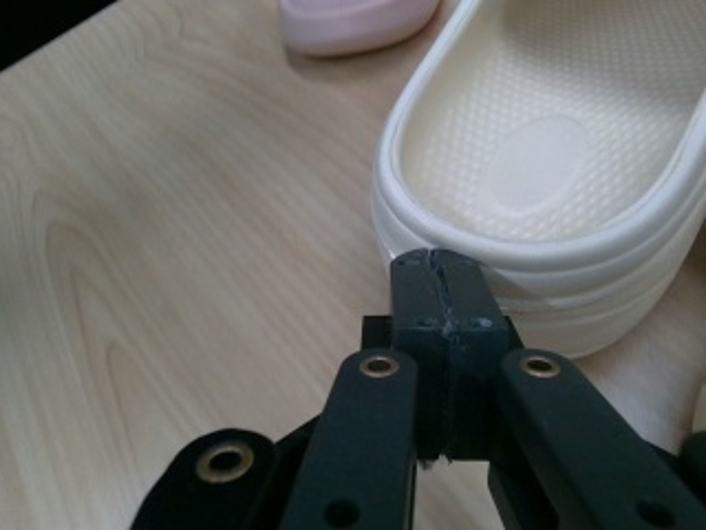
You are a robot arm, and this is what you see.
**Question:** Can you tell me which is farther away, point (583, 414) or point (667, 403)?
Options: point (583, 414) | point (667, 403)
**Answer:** point (667, 403)

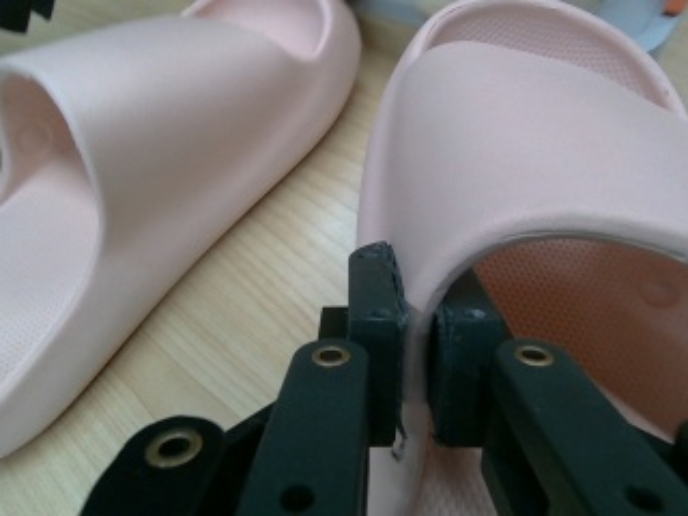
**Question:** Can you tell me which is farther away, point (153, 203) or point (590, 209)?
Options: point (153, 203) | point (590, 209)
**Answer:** point (153, 203)

